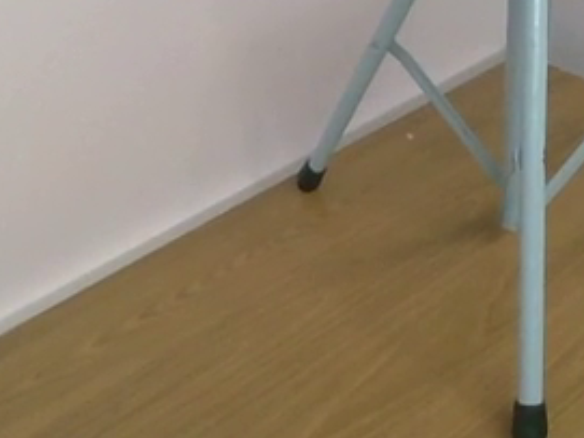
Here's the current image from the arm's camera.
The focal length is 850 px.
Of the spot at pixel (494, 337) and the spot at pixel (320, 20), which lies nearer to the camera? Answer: The spot at pixel (494, 337).
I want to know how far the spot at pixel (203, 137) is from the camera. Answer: 0.680 m.
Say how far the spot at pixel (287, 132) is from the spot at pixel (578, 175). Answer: 0.242 m.
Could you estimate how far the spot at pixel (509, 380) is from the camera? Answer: 0.499 m.
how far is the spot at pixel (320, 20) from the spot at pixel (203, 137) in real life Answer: 0.138 m.
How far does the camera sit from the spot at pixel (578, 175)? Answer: 0.664 m.
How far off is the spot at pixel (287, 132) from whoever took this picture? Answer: 0.735 m.
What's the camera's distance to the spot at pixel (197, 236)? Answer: 0.659 m.
